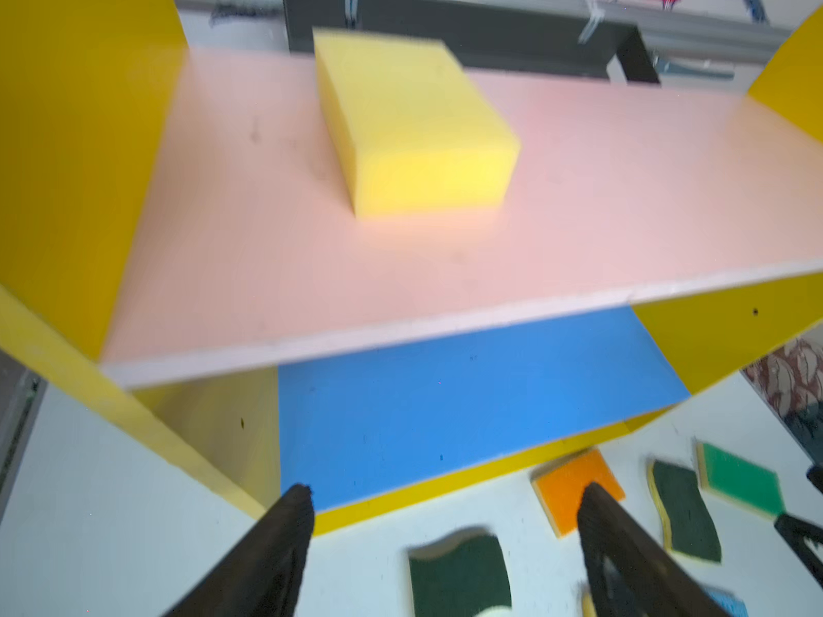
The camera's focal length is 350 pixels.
Seen from the hand camera, aiming at the yellow block sponge calls for a shift up.
Moving straight along its axis, the tool tip reaches the level of the pink board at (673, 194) after 14.9 centimetres.
For alignment with the pink board, the direction of travel is right.
The TCP must translate sideways to align with the yellow block sponge, by 0.6 centimetres left.
To bring the jaws onto the pink board vertically in the wrist view, the gripper should travel 4.8 centimetres up.
